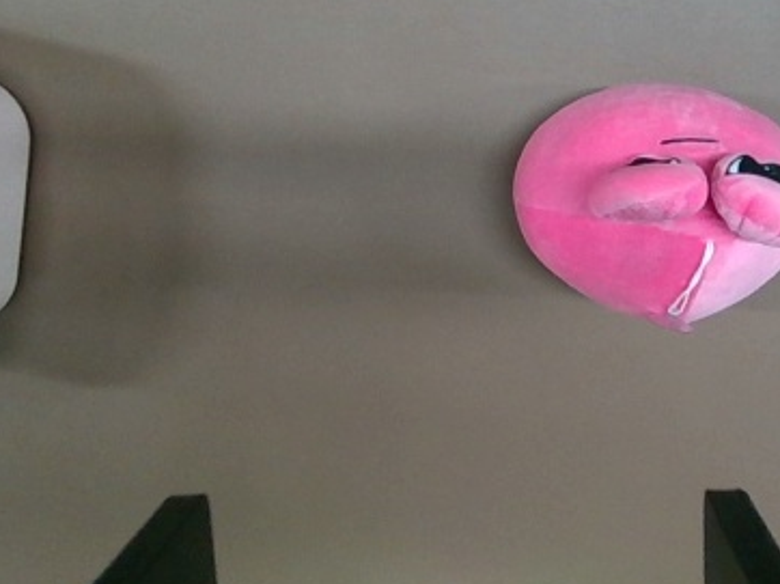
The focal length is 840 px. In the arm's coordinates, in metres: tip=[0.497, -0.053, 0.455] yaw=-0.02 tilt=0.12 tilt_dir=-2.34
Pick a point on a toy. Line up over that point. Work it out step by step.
Toy: at (662, 201)
Spot straight below the gripper: (538, 179)
Error right in the picture ≈ 0.067 m
Error up in the picture ≈ 0.007 m, after correcting for the viewing angle (in raw pixels, the point is below the landing spot)
Picture right, in the arm's axes = (cos(yaw), sin(yaw)) = (cos(-0.02), sin(-0.02)) = (1.000, -0.020)
Picture up, in the arm's axes = (-sin(yaw), cos(yaw)) = (0.020, 1.000)
Move = error right × picture right + error up × picture up = 0.067 × (1.000, -0.020) + 0.007 × (0.020, 1.000) = (0.067, 0.006) m
Goal = tip + move = (0.497, -0.053) + (0.067, 0.006) = (0.564, -0.047) m
Distance to move = √(0.067² + 0.006²) = 0.067 m
Lined up before moving (within 0.02 m)? 0.067 ≥ 0.02, so no
